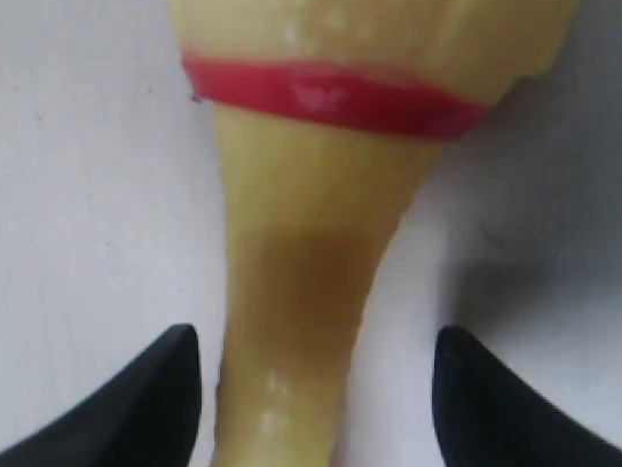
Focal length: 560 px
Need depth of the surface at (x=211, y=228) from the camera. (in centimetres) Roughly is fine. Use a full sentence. From the viewpoint of this photo, the surface at (x=211, y=228) is 14 centimetres away.
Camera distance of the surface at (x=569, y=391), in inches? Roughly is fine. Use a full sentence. The z-distance from the camera to the surface at (x=569, y=391) is 5 inches.
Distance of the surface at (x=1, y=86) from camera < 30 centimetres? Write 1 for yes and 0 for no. 1
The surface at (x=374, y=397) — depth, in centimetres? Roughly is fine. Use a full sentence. The distance from the camera to the surface at (x=374, y=397) is 14 centimetres.
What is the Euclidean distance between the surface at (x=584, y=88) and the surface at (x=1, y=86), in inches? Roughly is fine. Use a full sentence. The surface at (x=1, y=86) lies at a distance from the surface at (x=584, y=88) of about 6 inches.
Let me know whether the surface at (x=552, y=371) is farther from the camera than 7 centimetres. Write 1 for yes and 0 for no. 1
